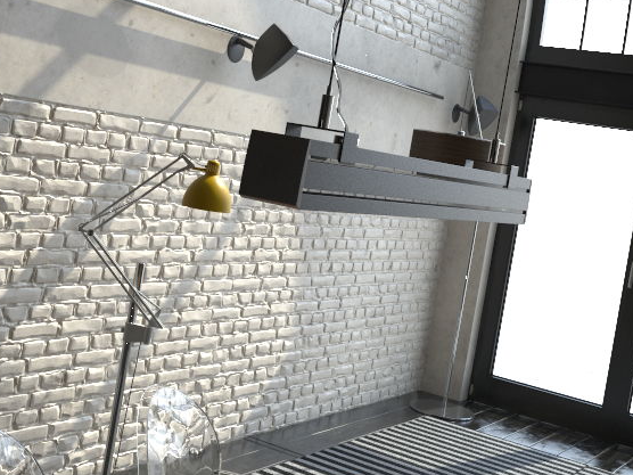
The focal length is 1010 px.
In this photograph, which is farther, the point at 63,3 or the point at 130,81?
the point at 130,81

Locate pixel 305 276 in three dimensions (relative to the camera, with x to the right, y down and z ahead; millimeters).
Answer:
(-64, 233, 6202)

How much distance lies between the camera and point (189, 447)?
3.11m

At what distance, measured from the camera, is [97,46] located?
4.37 m

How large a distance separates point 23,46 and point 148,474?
196 centimetres

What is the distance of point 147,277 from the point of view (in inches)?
195

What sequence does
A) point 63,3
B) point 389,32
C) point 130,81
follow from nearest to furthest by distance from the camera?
point 63,3
point 130,81
point 389,32

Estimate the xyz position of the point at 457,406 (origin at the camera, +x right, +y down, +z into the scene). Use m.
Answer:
(1.04, 1.24, 7.52)

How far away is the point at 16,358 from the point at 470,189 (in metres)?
2.73

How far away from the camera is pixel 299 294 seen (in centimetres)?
617

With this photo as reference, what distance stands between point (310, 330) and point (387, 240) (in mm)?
1016

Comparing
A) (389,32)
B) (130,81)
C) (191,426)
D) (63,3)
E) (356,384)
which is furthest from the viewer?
(356,384)

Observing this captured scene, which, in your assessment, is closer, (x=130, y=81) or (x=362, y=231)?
(x=130, y=81)

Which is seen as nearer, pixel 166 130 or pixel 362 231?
pixel 166 130

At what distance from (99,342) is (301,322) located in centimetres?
173

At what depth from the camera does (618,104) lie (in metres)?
7.14

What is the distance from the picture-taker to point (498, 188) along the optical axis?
7.85ft

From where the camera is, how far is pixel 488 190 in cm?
234

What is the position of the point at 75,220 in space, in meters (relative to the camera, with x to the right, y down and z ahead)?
(-1.06, -0.08, 4.49)

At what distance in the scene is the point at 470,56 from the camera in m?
7.58

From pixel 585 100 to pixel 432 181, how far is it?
5.55m

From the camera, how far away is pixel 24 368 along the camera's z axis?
14.5 ft

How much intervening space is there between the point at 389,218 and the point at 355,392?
4.00ft
